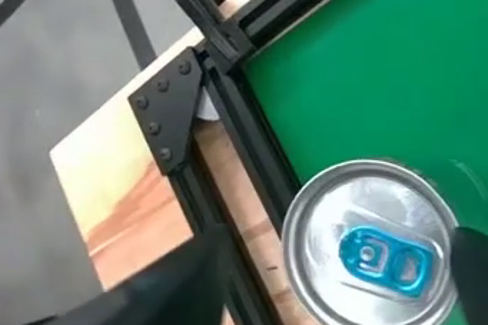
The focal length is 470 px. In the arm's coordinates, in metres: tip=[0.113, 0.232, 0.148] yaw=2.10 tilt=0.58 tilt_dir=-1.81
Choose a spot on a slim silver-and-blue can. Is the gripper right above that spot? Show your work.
Slim silver-and-blue can: pixel (371, 254)
Going straight down, the gripper lands at: (364, 237)
Error right in the image ~ 0.002 m
Error up in the image ~ -0.005 m
Image right, in the arm's axes = (cos(yaw), sin(yaw)) = (cos(2.10), sin(2.10)) = (-0.505, 0.863)
Image up, in the arm's axes = (-sin(yaw), cos(yaw)) = (-0.863, -0.505)
Move = error right * image right + error up * image up = 0.002 * (-0.505, 0.863) + (-0.005) * (-0.863, -0.505) = (0.003, 0.004) m
Goal = tip + move = (0.113, 0.232) + (0.003, 0.004) = (0.116, 0.236) m
Length of the move = sqrt(0.003**2 + 0.004**2) = 0.005 m
Lined up (within 0.02 m)? 0.005 < 0.02, so yes
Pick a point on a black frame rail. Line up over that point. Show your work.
Black frame rail: pixel (238, 60)
Going straight down, the gripper lands at: (364, 237)
Error right in the image ~ -0.110 m
Error up in the image ~ 0.087 m
Image right, in the arm's axes = (cos(yaw), sin(yaw)) = (cos(2.10), sin(2.10)) = (-0.505, 0.863)
Image up, in the arm's axes = (-sin(yaw), cos(yaw)) = (-0.863, -0.505)
Move = error right * image right + error up * image up = -0.110 * (-0.505, 0.863) + 0.087 * (-0.863, -0.505) = (-0.020, -0.139) m
Goal = tip + move = (0.113, 0.232) + (-0.020, -0.139) = (0.093, 0.093) m
Length of the move = sqrt((-0.020)**2 + (-0.139)**2) = 0.140 m
Lined up already (within 0.02 m)? 0.140 >= 0.02, so no
